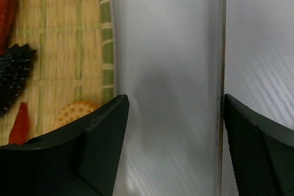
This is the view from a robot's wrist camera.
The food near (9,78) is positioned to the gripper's left.
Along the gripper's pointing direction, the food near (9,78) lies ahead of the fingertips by 0.019 metres.
